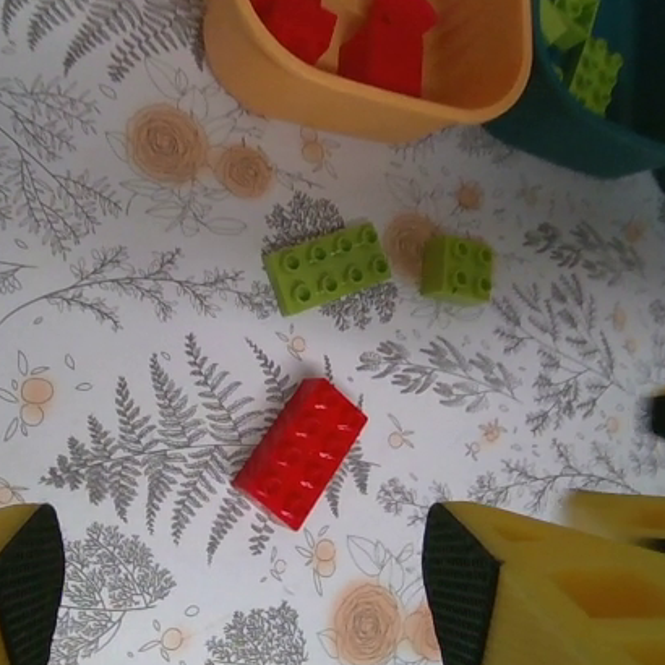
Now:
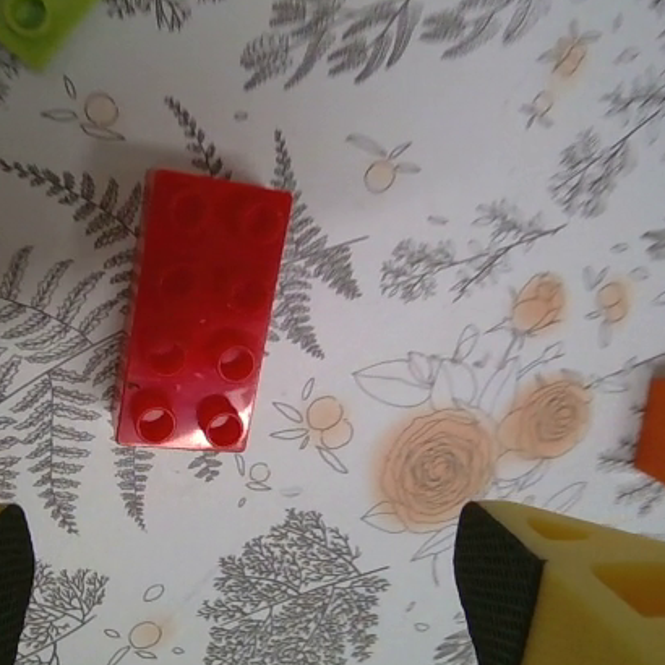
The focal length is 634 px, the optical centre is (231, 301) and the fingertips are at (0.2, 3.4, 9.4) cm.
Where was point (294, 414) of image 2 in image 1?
[311, 541]
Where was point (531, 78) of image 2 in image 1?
[473, 433]
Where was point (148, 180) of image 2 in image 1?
[311, 381]
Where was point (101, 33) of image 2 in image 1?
[313, 316]
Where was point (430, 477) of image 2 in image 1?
[362, 629]
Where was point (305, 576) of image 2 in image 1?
[272, 656]
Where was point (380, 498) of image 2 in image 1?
[331, 625]
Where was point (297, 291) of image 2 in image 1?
[340, 474]
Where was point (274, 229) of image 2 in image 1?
[355, 431]
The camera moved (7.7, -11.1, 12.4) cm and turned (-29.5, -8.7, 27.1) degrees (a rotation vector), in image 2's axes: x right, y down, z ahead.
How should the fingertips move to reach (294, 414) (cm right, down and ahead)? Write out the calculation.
In image 1: (311, 541)
Lens distortion: small
Corrected for the turn = (311, 541) rotated by (29.5, 8.7, -27.1) degrees = (430, 131)
Parallax in y = 131 − 414 = -283 px
Pixels from centre = 131 − 301 = -170 px
Depth = (focal length × move down − pixels from centre × move ahead) / parallax = (634 × (-11.1) − (-170) × 12.4) / (-283) = (-7037.4 − (-2108)) / (-283) = -4929.4 / (-283) = 17.4 cm
Right of the camera = (x − centre x) × depth / focal length = (294 − 231) × 17.4 / 634 = 1.7 cm
Down from the camera = (y − centre y) × depth / focal length = (414 − 301) × 17.4 / 634 = 3.1 cm
From the fingertips = (right, down, depth) − fingertips = (1.7, 3.1, 17.4) − (0.2, 3.4, 9.4) = (1.5, -0.3, 8.0) cm
Between the fingers? no
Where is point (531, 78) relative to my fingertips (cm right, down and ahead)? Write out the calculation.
In image 1: (473, 433)
Lens distortion: small
Corrected for the turn = (473, 433) rotated by (29.5, 8.7, -27.1) degrees = (570, -68)
Parallax in y = -68 − 78 = -146 px
Pixels from centre = -68 − 301 = -369 px
Depth = (focal length × move down − pixels from centre × move ahead) / parallax = (634 × (-11.1) − (-369) × 12.4) / (-146) = (-7037.4 − (-4575.6)) / (-146) = -2461.8 / (-146) = 16.9 cm
Right of the camera = (x − centre x) × depth / focal length = (531 − 231) × 16.9 / 634 = 8.0 cm
Down from the camera = (y − centre y) × depth / focal length = (78 − 301) × 16.9 / 634 = -5.9 cm
From the fingertips = (right, down, depth) − fingertips = (8.0, -5.9, 16.9) − (0.2, 3.4, 9.4) = (7.8, -9.3, 7.5) cm
Between the fingers? no
